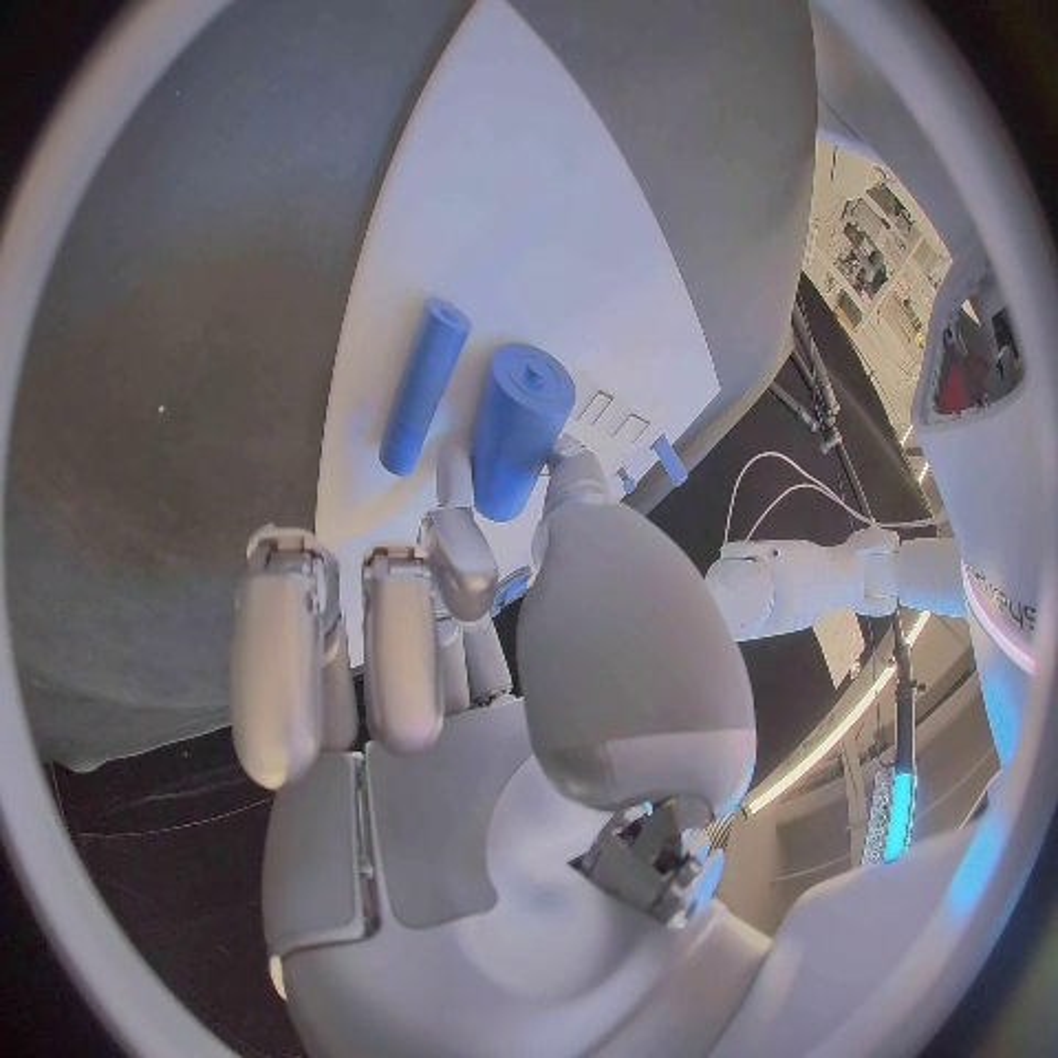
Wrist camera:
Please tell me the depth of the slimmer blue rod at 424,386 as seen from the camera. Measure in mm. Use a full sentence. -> Seen from the camera, the slimmer blue rod at 424,386 lies at a depth of 82 mm.
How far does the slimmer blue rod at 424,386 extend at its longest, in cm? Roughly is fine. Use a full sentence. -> The estimated length of the slimmer blue rod at 424,386 is 5 cm.
